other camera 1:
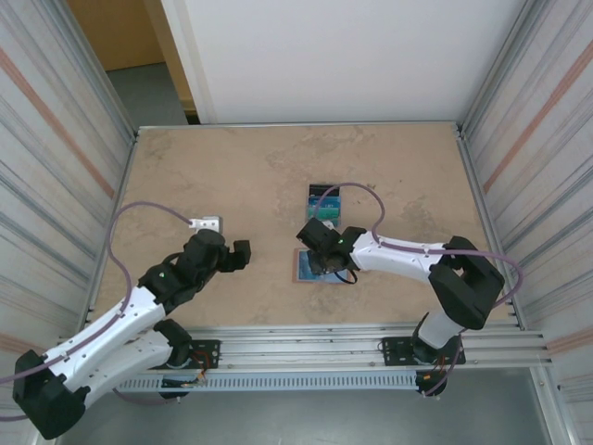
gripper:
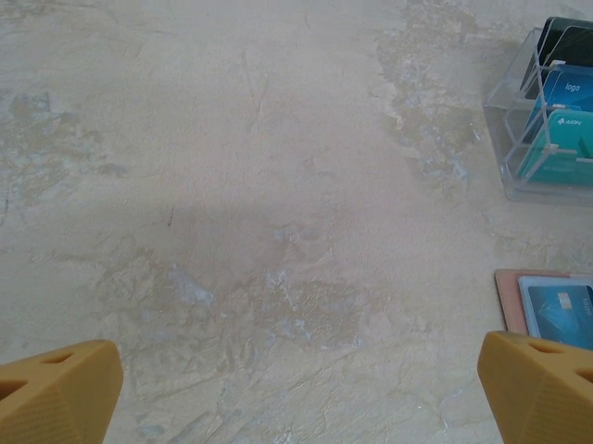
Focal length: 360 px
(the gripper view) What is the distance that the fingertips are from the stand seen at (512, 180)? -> About 27.1 cm from the stand seen at (512, 180).
